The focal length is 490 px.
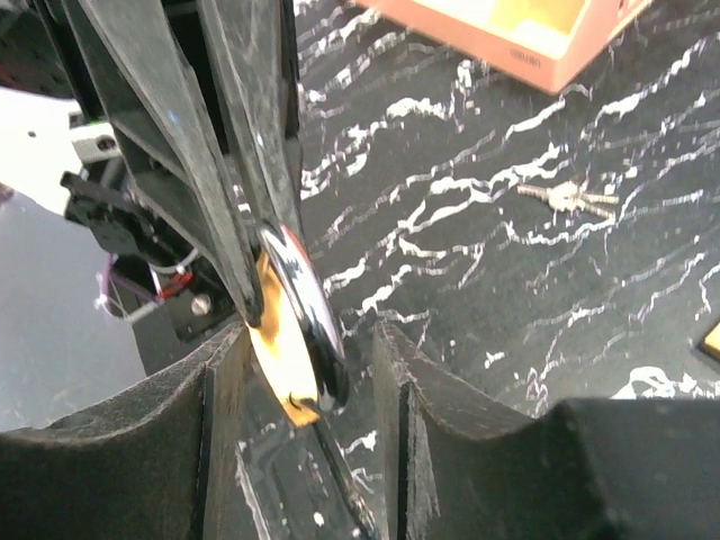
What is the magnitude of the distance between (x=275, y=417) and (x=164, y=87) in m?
0.32

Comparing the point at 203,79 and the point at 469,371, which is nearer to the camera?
the point at 203,79

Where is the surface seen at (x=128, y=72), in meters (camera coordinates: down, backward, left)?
(-0.045, -0.107, 0.052)

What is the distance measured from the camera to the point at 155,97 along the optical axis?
0.11m

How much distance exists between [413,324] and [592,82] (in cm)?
26.8

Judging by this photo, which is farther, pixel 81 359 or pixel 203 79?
pixel 81 359

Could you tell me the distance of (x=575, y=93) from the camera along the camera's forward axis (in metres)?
0.44

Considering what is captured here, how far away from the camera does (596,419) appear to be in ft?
0.11

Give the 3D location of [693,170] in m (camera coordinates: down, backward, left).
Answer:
(-0.075, -0.378, -0.250)

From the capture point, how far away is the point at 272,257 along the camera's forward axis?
0.10 meters

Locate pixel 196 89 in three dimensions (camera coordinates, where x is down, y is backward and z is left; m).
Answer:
(-0.042, -0.112, 0.038)

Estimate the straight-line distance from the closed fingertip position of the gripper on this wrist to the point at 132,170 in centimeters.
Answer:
7.8

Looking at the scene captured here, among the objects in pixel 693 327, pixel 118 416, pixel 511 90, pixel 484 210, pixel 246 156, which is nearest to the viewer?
pixel 118 416

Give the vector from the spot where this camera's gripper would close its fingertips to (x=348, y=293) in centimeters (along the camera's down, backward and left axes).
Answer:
(0.1, -26.8, -0.5)

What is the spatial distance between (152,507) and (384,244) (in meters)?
0.37

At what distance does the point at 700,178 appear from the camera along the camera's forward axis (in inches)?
14.71

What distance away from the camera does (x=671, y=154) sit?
38.9cm

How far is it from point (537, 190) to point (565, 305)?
0.10m

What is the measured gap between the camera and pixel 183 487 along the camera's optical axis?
7.6cm

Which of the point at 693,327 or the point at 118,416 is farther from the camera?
the point at 693,327

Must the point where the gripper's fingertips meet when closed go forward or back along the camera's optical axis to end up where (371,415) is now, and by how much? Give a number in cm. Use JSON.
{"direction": "forward", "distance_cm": 21.7}

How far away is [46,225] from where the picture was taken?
57.9 centimetres

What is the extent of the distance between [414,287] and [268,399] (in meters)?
0.15

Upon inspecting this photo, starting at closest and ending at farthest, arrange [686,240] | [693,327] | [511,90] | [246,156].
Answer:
[246,156] → [693,327] → [686,240] → [511,90]

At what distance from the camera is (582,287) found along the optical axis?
1.193 ft

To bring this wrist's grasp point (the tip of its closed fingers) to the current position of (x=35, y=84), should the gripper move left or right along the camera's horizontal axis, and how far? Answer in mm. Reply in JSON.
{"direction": "left", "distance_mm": 145}

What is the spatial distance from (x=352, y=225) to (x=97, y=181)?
0.21 metres
